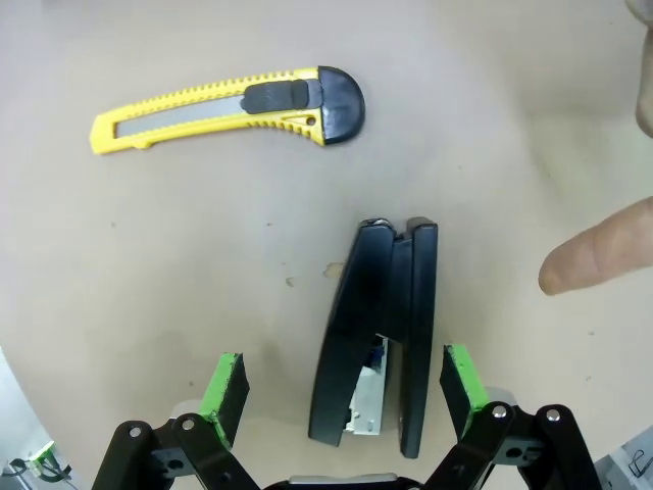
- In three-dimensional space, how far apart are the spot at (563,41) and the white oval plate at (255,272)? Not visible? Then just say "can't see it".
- can't see it
- Locate the stapler and estimate the distance from the camera (centimeters). Not visible? Then just say "can't see it".
- (383,338), 16.5 cm
- For this image, determine the depth of the spot at (216,359).
- It's roughly 19.7 cm from the lens.
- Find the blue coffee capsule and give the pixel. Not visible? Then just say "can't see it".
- can't see it
- Depth reading at the spot at (11,213)?
- Approximately 19.0 cm.
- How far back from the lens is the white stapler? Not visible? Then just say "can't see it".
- can't see it
